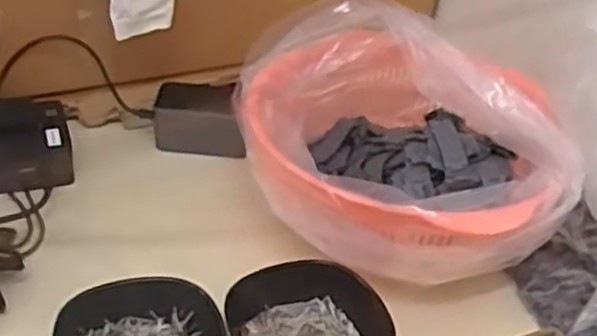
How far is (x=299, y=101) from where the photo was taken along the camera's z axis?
26.93 inches

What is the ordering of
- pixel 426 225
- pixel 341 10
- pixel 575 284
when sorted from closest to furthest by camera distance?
pixel 426 225 < pixel 575 284 < pixel 341 10

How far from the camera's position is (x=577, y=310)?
0.584 metres

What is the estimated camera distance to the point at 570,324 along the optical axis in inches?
22.74

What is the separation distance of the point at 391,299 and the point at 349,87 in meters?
0.204

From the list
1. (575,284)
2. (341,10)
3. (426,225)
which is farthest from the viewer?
(341,10)

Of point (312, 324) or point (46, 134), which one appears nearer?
point (312, 324)

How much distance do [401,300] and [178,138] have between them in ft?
0.862

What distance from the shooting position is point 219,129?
0.716 meters

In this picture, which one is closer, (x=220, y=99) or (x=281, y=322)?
(x=281, y=322)

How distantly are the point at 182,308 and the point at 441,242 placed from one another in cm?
18.6

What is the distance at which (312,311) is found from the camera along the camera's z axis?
55.7cm

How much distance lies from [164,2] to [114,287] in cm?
28.6

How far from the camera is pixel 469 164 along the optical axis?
61.5 centimetres

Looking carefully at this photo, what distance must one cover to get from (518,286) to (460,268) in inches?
3.84

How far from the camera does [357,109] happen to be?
709 millimetres

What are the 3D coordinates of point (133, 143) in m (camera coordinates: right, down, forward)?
(-0.158, -0.023, 0.740)

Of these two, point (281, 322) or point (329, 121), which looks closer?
point (281, 322)

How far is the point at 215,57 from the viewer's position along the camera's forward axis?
0.773m

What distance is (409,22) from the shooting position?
68.7 cm

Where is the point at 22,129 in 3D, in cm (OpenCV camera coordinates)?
(-23.5, -3.3, 65.7)

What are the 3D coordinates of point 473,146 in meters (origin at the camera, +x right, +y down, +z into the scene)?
(0.141, -0.017, 0.628)

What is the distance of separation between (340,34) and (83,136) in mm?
267
